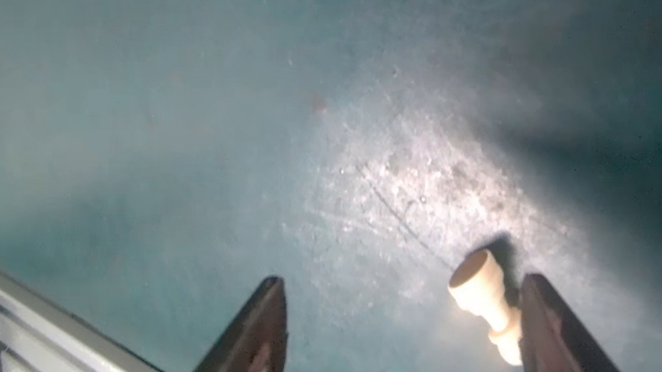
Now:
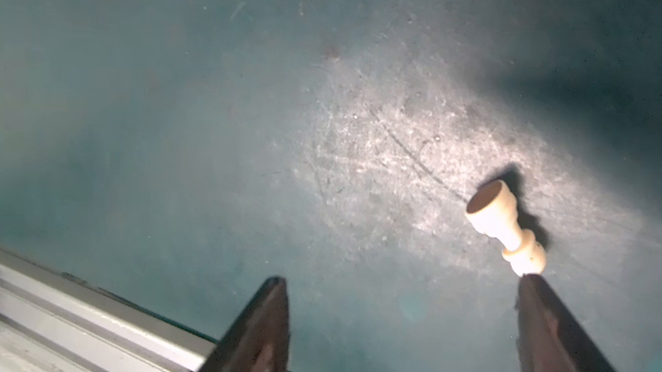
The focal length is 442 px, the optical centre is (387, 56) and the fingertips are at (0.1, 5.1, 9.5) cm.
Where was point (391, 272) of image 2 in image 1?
[377, 342]
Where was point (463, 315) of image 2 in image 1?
out of view
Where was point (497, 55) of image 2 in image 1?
[482, 113]
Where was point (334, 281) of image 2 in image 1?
[320, 346]
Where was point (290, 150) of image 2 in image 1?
[279, 203]
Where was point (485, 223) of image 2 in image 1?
[468, 298]
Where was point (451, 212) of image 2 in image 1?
[437, 281]
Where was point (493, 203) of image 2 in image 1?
[477, 276]
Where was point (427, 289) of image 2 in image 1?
[413, 364]
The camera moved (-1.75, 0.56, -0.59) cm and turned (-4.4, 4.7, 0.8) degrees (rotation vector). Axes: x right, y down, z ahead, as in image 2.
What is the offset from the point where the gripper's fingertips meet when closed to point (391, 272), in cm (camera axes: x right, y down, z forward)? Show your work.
Match in image 1: (377, 342)
Lens distortion: small
Without the rotation = (377, 342) rotated by (4.4, -4.7, -0.8) degrees = (345, 298)
Disparity in x = 345 - 391 = -46 px
Pixels from centre = 345 - 387 = -42 px
Depth = (focal length * move right - pixels from centre * move ahead) / disparity = (442 * (-1.75) - (-42) * (-0.59)) / (-46) = (-773.5 - 24.78) / (-46) = -798.28 / (-46) = 17.4 cm
Right of the camera ~ 0.2 cm
Down from the camera ~ 8.0 cm
From the fingertips = (right, down, depth) - fingertips = (0.2, 8.0, 17.4) - (0.1, 5.1, 9.5) = (0.1, 2.9, 7.9) cm
Is that point where the fingertips would close? no
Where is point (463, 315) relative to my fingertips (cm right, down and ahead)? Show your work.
Match in image 1: out of view, so can't triangulate
Estimated depth ~ 16.3 cm
Right of the camera ~ 2.8 cm
Down from the camera ~ 8.9 cm
From the fingertips = (right, down, depth) - fingertips = (2.8, 8.9, 16.3) - (0.1, 5.1, 9.5) = (2.7, 3.8, 6.8) cm
Is that point where the fingertips would close? no
